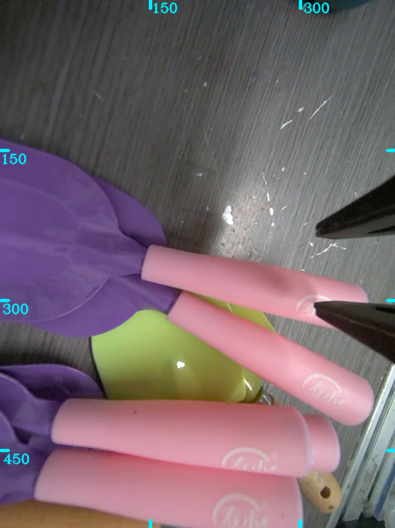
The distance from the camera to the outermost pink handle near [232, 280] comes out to 4 inches.
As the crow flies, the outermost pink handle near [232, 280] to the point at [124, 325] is 2 inches.
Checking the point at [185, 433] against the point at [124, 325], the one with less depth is the point at [185, 433].
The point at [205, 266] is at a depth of 4 inches.
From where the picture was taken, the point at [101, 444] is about 4 inches away.
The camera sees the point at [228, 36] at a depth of 5 inches.
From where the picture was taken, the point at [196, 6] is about 4 inches away.
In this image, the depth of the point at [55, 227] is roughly 4 inches.
